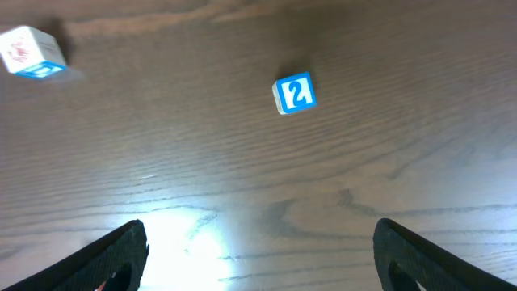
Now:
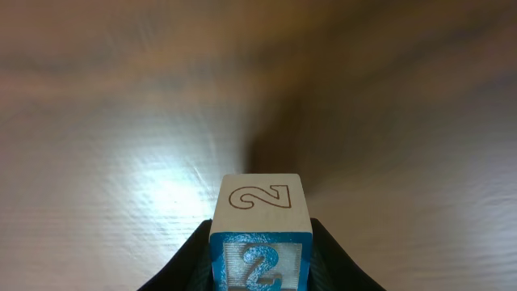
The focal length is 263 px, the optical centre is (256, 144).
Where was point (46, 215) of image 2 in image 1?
[166, 88]
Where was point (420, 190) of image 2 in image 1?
[357, 44]
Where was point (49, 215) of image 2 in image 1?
[167, 87]
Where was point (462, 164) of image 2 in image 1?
[372, 28]
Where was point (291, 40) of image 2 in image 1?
out of view
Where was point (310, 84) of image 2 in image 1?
out of view
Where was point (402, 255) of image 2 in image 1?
[359, 83]
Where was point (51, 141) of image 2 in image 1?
[174, 42]
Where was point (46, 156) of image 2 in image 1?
[170, 50]
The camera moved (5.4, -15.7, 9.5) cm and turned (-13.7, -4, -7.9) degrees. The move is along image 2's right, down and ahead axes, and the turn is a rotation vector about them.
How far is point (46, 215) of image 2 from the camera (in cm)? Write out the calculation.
Match in image 1: (166, 88)
Lens distortion: small
With the camera's turn undone = (166, 88) rotated by (13.7, 4, 7.9) degrees = (193, 8)
Shift in y = 8 − 215 = -207 px
Pixels from centre = 8 − 144 = -136 px
Depth = (focal length × move down − pixels from centre × move ahead) / shift = (263 × (-15.7) − (-136) × 9.5) / (-207) = (-4129.1 − (-1292)) / (-207) = -2837.1 / (-207) = 13.7 cm
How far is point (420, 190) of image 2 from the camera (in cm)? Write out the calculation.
Match in image 1: (357, 44)
Lens distortion: small
With the camera's turn undone = (357, 44) rotated by (13.7, 4, 7.9) degrees = (413, -22)
Shift in y = -22 − 190 = -212 px
Pixels from centre = -22 − 144 = -166 px
Depth = (focal length × move down − pixels from centre × move ahead) / shift = (263 × (-15.7) − (-166) × 9.5) / (-212) = (-4129.1 − (-1577)) / (-212) = -2552.1 / (-212) = 12.0 cm
